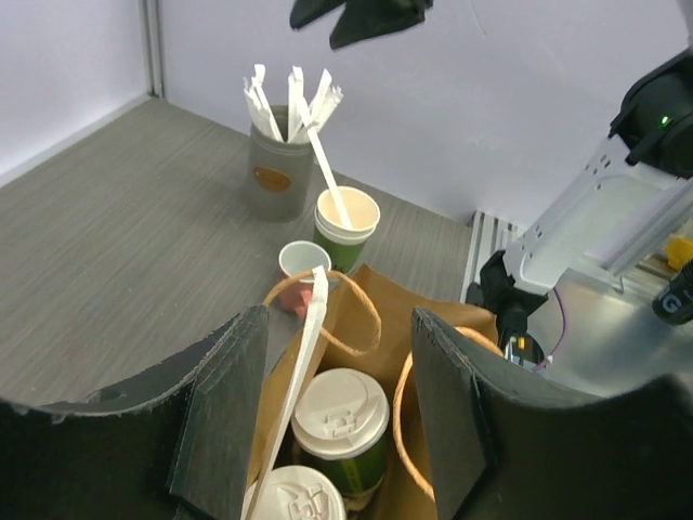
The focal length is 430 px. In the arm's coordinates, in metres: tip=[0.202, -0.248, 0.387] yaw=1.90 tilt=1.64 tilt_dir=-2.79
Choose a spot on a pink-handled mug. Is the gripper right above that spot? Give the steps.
Pink-handled mug: at (301, 255)
Where the gripper would land: (275, 505)
Gap right in the picture: about 0.004 m
Gap up in the picture: about 0.309 m
Picture right, in the arm's axes = (cos(yaw), sin(yaw)) = (cos(1.90), sin(1.90)) = (-0.323, 0.946)
Picture up, in the arm's axes = (-sin(yaw), cos(yaw)) = (-0.946, -0.323)
Move = gap right * picture right + gap up * picture up = 0.004 * (-0.323, 0.946) + 0.309 * (-0.946, -0.323) = (-0.294, -0.096) m
Goal = tip + move = (0.202, -0.248) + (-0.294, -0.096) = (-0.092, -0.344) m
Length of the move = sqrt((-0.294)^2 + (-0.096)^2) = 0.309 m
Lined up (within 0.02 m)? 0.309 >= 0.02, so no
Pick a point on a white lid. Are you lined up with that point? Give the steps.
White lid: at (340, 417)
Where the gripper would land: (275, 505)
Gap right in the picture: about 0.049 m
Gap up in the picture: about 0.071 m
Picture right, in the arm's axes = (cos(yaw), sin(yaw)) = (cos(1.90), sin(1.90)) = (-0.323, 0.946)
Picture up, in the arm's axes = (-sin(yaw), cos(yaw)) = (-0.946, -0.323)
Move = gap right * picture right + gap up * picture up = 0.049 * (-0.323, 0.946) + 0.071 * (-0.946, -0.323) = (-0.083, 0.023) m
Goal = tip + move = (0.202, -0.248) + (-0.083, 0.023) = (0.119, -0.225) m
Length of the move = sqrt((-0.083)^2 + 0.023^2) = 0.086 m
Lined up (within 0.02 m)? 0.086 >= 0.02, so no
